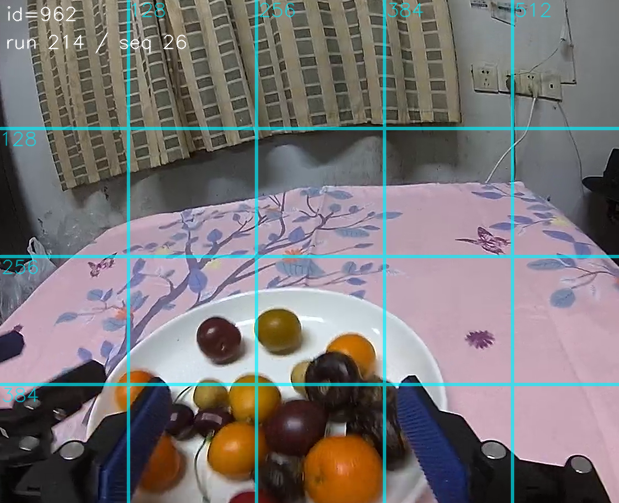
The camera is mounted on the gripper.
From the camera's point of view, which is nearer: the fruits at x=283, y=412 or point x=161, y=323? Going with the fruits at x=283, y=412.
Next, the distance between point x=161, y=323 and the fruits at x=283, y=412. It comes to 9 inches.
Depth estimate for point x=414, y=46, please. Depth: 30 inches.
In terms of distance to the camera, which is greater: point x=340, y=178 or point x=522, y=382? Point x=340, y=178, I'd say.
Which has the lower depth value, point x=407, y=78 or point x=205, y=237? I'd say point x=205, y=237.
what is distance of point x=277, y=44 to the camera Looks like 33 inches.
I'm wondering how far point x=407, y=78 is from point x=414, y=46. I get 4 inches.
